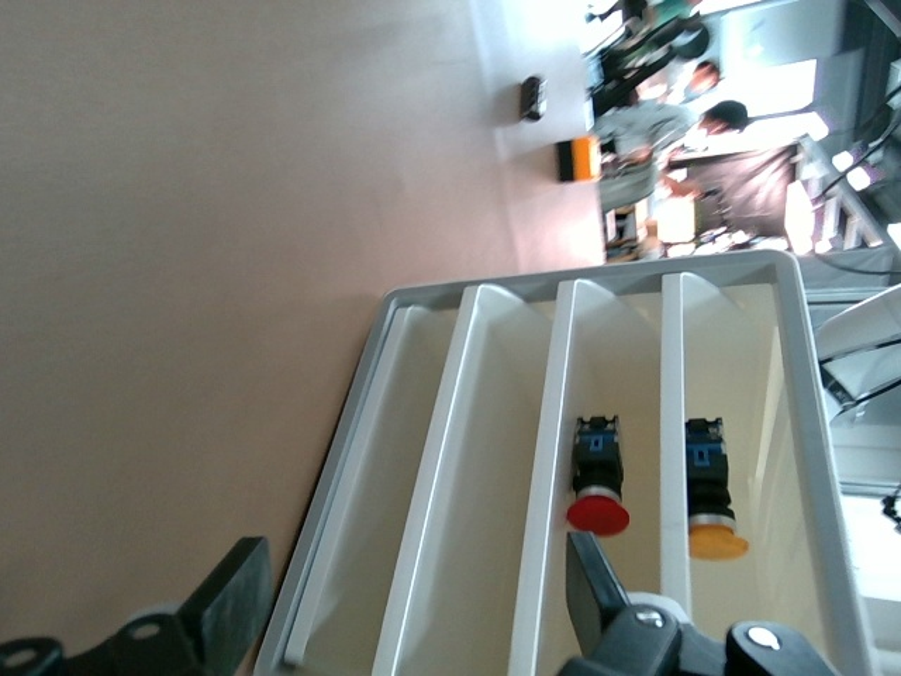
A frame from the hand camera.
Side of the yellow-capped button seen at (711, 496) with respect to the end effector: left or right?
Right, as far as I can tell.
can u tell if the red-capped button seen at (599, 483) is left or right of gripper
Right, as far as I can tell.
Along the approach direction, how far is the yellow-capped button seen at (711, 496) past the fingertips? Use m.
It's 0.131 m.
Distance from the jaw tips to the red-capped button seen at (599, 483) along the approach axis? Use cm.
18.0 cm.
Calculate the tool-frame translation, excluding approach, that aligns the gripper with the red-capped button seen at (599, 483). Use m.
Shift 0.102 m right and 0.043 m down.
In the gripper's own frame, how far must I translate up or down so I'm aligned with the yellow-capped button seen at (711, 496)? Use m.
Shift 0.033 m down.
